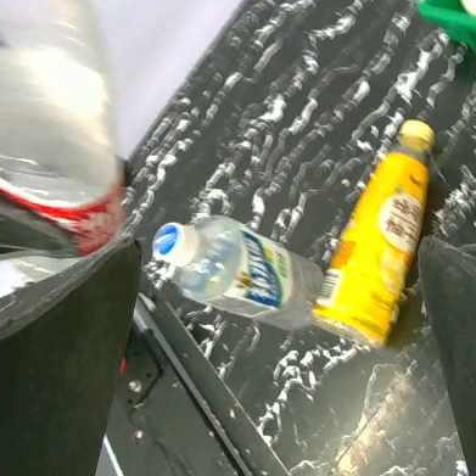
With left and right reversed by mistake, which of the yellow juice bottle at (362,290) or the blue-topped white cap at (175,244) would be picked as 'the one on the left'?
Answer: the yellow juice bottle
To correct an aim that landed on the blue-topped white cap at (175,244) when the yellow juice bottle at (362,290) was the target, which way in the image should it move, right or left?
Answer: right
